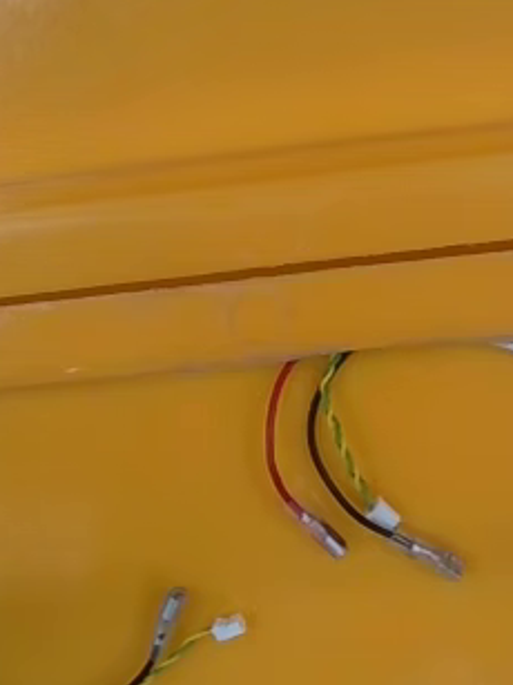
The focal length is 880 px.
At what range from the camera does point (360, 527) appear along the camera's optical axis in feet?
0.766

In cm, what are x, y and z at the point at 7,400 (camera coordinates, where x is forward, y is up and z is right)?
(23.5, -1.6, -6.5)

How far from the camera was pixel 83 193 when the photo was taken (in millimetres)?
184

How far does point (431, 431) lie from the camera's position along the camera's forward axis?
8.92 inches

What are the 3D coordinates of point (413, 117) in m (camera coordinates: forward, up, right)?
(0.210, 0.053, 0.037)

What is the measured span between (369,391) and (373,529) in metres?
0.037

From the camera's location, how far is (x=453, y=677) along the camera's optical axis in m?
0.241

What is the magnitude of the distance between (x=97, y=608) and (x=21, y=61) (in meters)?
0.143

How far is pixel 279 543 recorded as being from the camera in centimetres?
23.7

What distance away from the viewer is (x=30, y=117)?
21.8 centimetres

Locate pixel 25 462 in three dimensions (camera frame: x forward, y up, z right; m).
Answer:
(0.238, -0.032, -0.061)

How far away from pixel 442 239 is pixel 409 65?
7.1 cm

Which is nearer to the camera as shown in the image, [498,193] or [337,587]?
[498,193]

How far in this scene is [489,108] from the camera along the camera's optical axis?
8.20 inches

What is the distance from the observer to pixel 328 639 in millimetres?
242

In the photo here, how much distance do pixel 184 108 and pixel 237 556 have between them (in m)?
0.117

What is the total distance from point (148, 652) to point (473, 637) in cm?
9.2

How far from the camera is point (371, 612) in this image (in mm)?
239

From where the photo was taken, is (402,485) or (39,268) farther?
(402,485)

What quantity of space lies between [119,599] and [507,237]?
152 mm

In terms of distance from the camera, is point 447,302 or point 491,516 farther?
point 491,516
